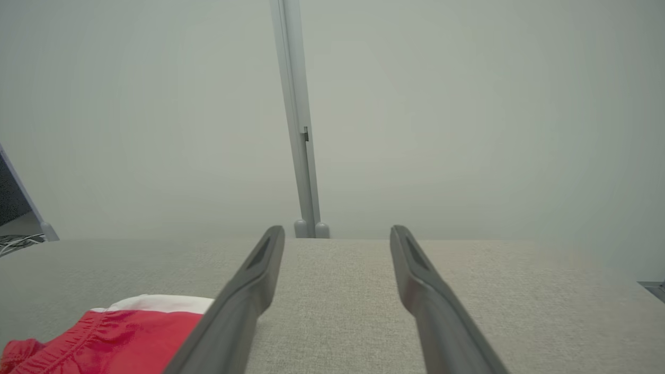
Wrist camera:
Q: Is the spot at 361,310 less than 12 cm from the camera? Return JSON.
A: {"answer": false}
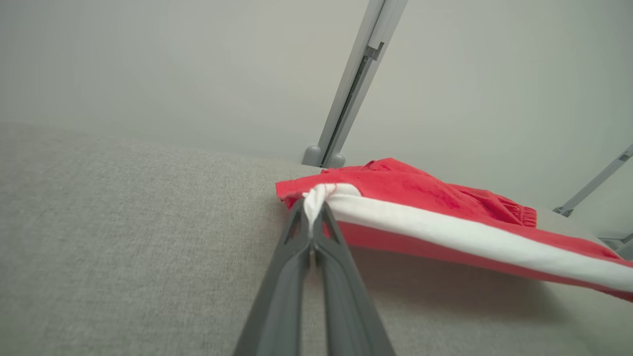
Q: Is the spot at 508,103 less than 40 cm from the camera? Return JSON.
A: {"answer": false}
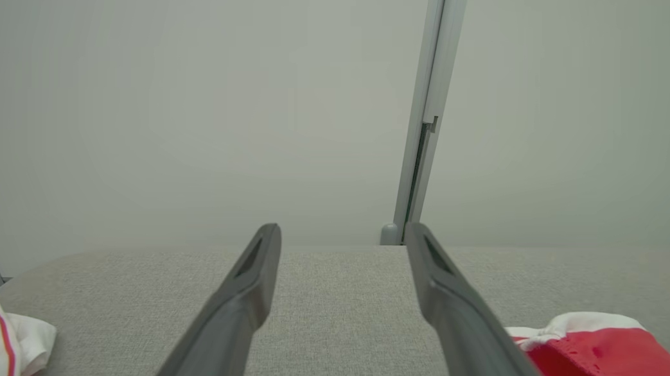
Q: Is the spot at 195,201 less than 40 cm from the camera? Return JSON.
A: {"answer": false}
